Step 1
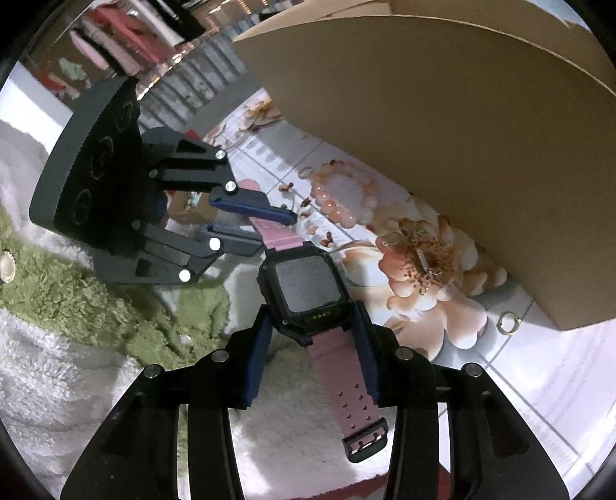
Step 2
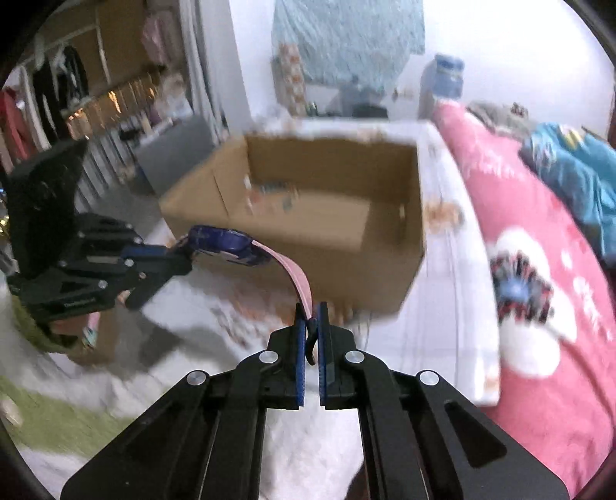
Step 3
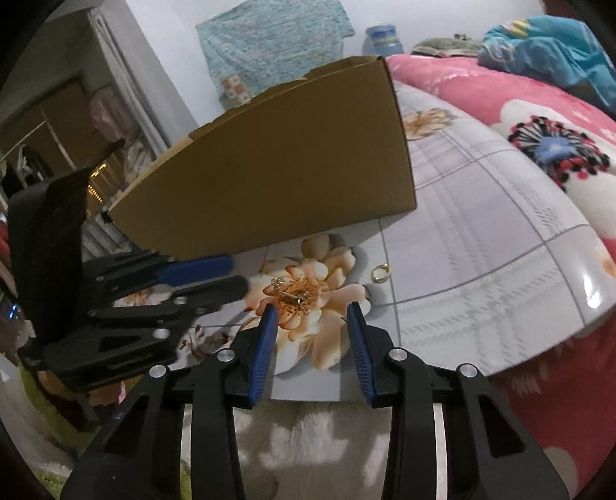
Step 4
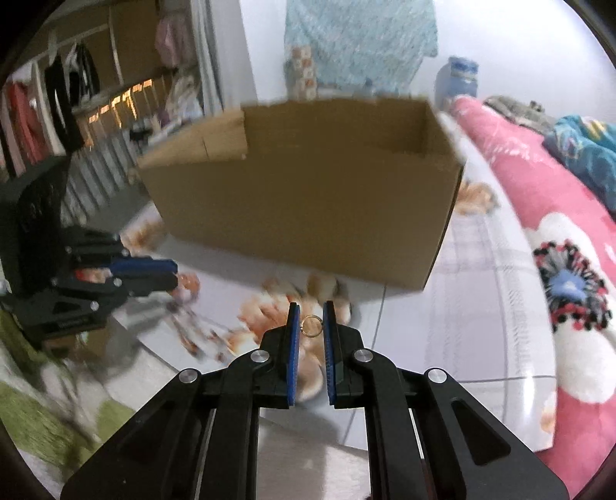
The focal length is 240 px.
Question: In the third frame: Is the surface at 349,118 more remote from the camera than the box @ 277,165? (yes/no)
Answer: no

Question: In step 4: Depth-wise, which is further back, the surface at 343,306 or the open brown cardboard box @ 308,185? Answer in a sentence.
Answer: The surface at 343,306, it's more distant.

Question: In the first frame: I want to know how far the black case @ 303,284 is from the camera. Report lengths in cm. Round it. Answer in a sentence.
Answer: I'd say 11 cm.

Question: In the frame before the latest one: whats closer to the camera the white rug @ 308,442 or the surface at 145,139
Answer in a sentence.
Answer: It looks like the white rug @ 308,442 is nearer.

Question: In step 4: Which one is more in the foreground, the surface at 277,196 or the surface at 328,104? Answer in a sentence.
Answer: The closer one is the surface at 277,196.

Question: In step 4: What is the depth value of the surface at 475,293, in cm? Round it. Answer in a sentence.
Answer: Its depth is about 16 cm.

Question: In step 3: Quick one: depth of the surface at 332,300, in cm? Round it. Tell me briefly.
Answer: Depth: 15 cm.

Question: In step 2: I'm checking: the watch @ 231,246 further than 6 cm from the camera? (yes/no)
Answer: yes

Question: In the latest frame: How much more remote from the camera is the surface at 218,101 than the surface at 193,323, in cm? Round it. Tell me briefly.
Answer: Just about 134 cm.

